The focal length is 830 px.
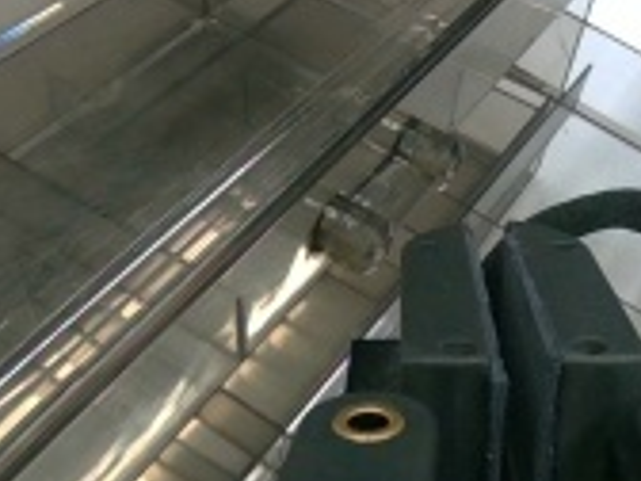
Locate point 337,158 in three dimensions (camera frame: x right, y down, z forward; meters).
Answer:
(0.003, -0.013, 0.135)

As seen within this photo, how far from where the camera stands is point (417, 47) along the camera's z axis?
15.0 centimetres

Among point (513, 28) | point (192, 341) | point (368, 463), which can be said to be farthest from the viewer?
point (513, 28)

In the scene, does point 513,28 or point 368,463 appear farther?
point 513,28

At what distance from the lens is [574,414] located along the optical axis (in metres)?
0.080

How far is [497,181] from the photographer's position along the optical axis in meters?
0.237

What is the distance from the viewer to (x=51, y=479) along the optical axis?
0.344 ft

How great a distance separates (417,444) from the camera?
2.83 inches

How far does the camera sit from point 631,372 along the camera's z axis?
0.259 feet

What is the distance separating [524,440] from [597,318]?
0.051 ft

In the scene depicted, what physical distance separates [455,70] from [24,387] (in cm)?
10.4

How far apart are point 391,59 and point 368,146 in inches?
0.62

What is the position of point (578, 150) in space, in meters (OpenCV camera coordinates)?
(0.092, -0.032, 0.290)

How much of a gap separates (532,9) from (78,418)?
0.141m

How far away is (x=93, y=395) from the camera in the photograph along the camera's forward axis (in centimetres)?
10.3

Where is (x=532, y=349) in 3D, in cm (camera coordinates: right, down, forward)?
(2.3, 1.2, 8.9)

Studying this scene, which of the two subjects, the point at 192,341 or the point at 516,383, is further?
the point at 192,341

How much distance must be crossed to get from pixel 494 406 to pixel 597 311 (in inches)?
0.68

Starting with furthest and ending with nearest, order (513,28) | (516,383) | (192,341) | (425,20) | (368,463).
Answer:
(513,28) > (425,20) > (192,341) > (516,383) > (368,463)

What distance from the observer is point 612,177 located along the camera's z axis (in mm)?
280

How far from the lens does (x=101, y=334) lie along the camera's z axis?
0.105 m
